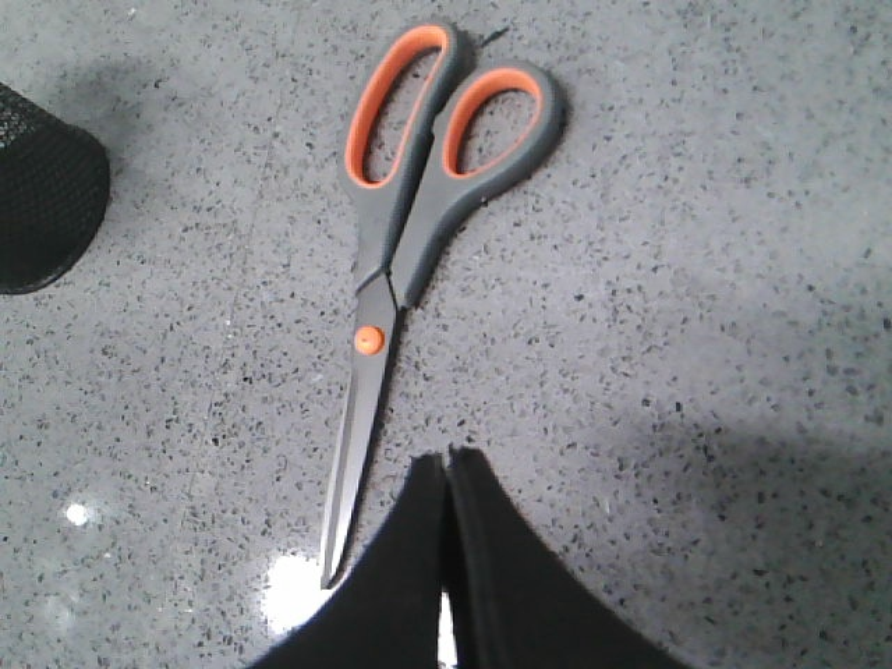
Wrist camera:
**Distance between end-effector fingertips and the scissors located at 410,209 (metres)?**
I'd put it at 0.14 metres.

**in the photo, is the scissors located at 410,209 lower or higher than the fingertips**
The scissors located at 410,209 is higher in the photo.

